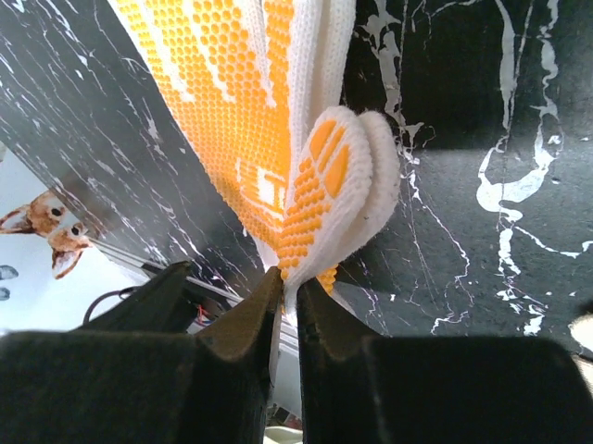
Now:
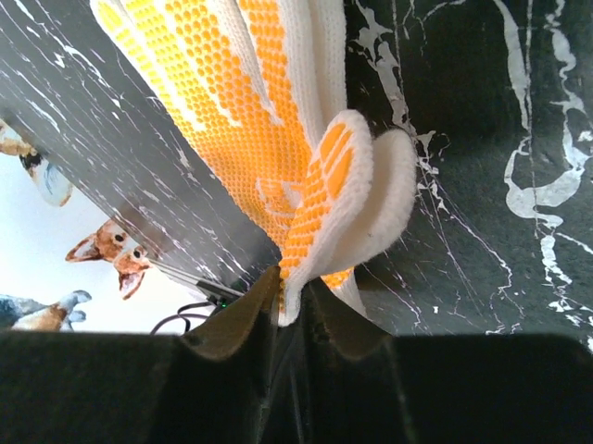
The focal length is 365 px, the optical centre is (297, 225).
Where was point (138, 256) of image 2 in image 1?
[76, 233]
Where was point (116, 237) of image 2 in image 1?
[53, 210]
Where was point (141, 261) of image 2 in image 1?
[79, 239]
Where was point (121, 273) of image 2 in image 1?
[56, 250]
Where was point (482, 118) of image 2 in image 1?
[468, 115]
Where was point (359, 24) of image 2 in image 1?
[370, 11]
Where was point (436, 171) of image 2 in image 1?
[417, 161]
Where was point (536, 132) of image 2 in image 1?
[514, 132]
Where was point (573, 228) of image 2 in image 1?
[529, 223]
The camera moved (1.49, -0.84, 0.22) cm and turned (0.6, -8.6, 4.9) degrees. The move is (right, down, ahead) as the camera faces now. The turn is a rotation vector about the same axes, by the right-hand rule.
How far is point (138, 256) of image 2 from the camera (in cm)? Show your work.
Match in image 1: (76, 233)
Lens distortion: small
Without the rotation = (76, 233) rotated by (-0.6, 8.6, -4.9) degrees = (146, 251)
Parallax in x = 146 - 138 = 8 px, too small to triangulate
Depth ≈ 74.2 cm
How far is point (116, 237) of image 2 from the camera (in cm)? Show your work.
Match in image 1: (53, 210)
Lens distortion: small
Without the rotation = (53, 210) rotated by (-0.6, 8.6, -4.9) degrees = (125, 232)
Parallax in x = 125 - 116 = 9 px, too small to triangulate
Depth ≈ 71.1 cm
